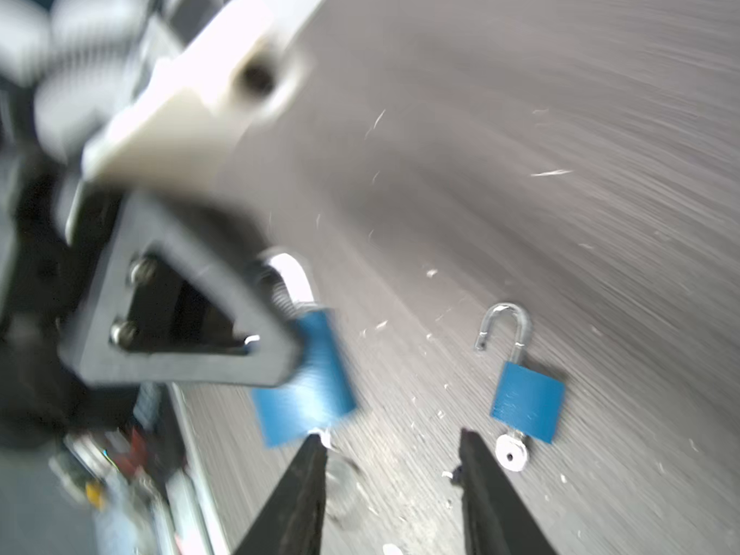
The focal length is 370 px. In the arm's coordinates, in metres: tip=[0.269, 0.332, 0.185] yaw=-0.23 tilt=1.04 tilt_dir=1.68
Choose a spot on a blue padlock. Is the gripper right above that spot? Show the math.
Blue padlock: pixel (302, 381)
Where the gripper would land: (526, 448)
Error right in the image ≈ -0.039 m
Error up in the image ≈ 0.020 m
Image right, in the arm's axes = (cos(yaw), sin(yaw)) = (cos(-0.23), sin(-0.23)) = (0.974, -0.228)
Image up, in the arm's axes = (-sin(yaw), cos(yaw)) = (0.228, 0.974)
Move = error right × image right + error up × image up = -0.039 × (0.974, -0.228) + 0.020 × (0.228, 0.974) = (-0.033, 0.028) m
Target = tip + move = (0.269, 0.332) + (-0.033, 0.028) = (0.236, 0.360) m
Length of the move = √((-0.033)² + 0.028²) = 0.043 m
Lined up (within 0.02 m)? 0.043 ≥ 0.02, so no
